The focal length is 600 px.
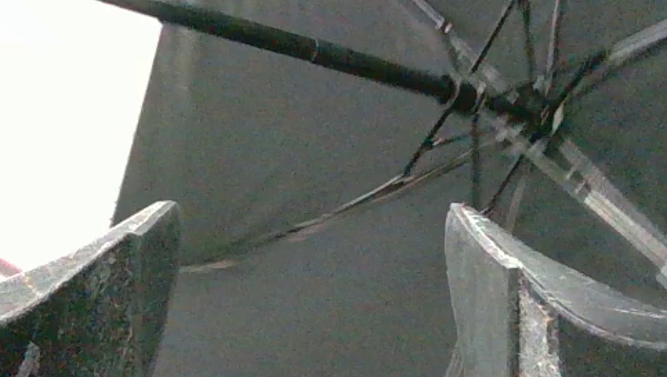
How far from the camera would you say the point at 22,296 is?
0.089 meters

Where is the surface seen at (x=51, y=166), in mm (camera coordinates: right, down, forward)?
(-291, -23, 618)

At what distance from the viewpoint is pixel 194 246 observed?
59.7cm

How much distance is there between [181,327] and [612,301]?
1.676ft

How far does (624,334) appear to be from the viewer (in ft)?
0.223

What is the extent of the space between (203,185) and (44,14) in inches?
10.70

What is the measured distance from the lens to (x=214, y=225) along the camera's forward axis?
1.973 feet

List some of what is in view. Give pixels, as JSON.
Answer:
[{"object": "ribs", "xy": [623, 217]}]

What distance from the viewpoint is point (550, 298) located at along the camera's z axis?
0.086 m

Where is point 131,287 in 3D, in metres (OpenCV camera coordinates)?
(-0.039, 0.019, 0.117)

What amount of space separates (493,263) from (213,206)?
1.711ft

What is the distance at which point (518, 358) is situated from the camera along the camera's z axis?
92mm

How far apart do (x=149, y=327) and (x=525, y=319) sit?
0.256 feet

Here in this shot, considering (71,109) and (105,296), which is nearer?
(105,296)

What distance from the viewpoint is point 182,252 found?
0.596m

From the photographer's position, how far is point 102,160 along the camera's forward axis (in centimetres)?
64.1
